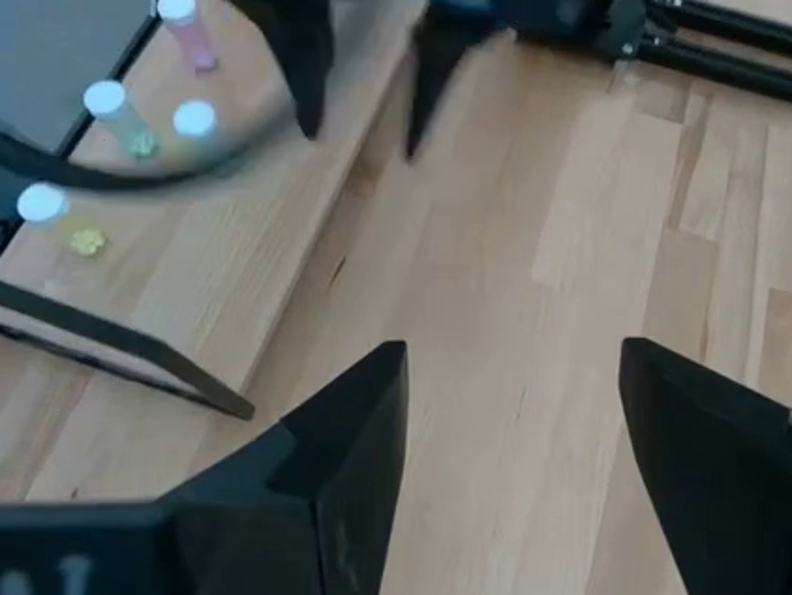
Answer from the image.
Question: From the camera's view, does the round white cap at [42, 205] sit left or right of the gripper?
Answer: Left.

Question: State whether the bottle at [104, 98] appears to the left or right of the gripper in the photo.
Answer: Left.

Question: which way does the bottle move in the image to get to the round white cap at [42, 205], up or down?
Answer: Down.

